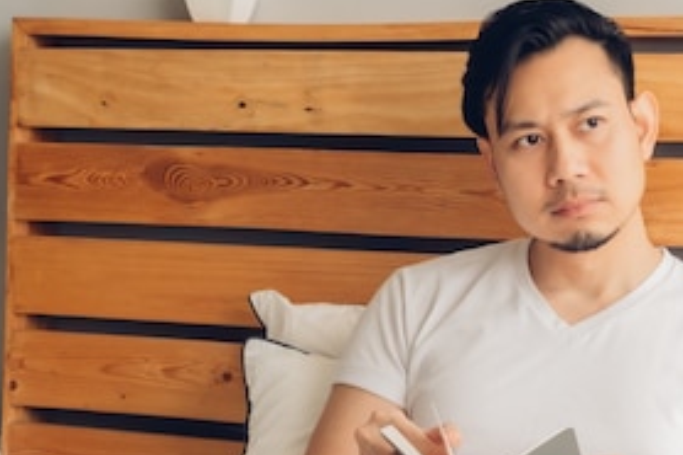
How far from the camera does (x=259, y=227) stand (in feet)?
7.21

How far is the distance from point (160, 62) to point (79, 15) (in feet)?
0.83

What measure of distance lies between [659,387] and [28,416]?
3.81 feet

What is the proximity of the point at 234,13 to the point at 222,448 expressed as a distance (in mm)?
683

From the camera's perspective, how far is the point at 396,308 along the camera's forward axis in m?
1.79

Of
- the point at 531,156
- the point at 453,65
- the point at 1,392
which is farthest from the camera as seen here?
the point at 1,392

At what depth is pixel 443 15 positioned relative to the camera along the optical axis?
2176 mm

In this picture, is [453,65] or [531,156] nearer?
[531,156]

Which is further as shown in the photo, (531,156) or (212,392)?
(212,392)

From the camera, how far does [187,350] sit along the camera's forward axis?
222cm

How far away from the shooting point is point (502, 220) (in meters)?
2.06

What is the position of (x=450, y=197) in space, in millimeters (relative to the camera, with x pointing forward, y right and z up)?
(2078, 162, 44)

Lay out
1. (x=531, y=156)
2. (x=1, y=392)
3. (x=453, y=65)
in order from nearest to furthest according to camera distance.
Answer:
(x=531, y=156) < (x=453, y=65) < (x=1, y=392)

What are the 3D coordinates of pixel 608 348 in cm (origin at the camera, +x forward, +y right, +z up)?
(164, 31, -14)

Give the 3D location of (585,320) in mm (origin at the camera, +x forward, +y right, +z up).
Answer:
(1673, 290, -111)

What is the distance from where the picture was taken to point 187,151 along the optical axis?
7.30 feet

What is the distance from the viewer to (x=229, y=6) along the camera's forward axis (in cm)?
219

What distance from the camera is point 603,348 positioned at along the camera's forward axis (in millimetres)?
1638

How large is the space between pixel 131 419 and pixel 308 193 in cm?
52

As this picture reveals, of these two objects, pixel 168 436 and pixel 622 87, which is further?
pixel 168 436

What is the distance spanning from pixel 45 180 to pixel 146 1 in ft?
1.14

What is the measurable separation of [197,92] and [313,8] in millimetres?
232

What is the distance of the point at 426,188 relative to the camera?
2.09 meters
